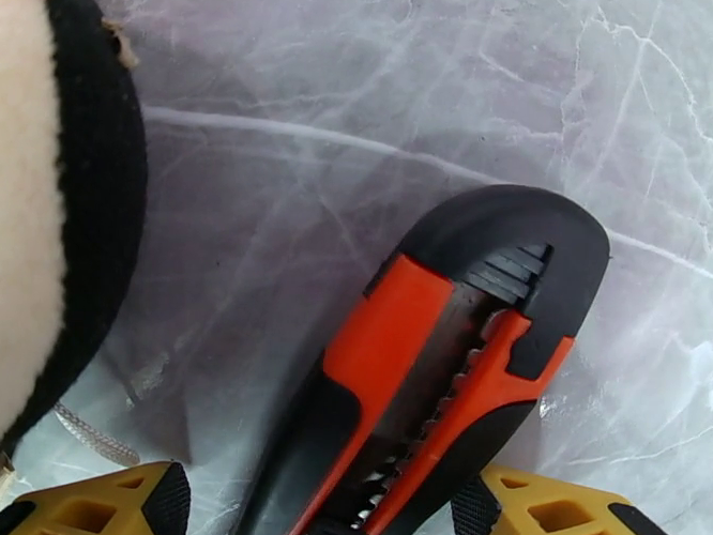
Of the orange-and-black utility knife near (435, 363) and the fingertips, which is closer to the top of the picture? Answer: The orange-and-black utility knife near (435, 363) is closer to the top edge than the fingertips.
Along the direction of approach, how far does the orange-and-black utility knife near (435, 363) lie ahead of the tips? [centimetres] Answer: 0.6 cm more.
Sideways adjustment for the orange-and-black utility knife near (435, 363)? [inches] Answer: Looks like 0.8 in to the right.
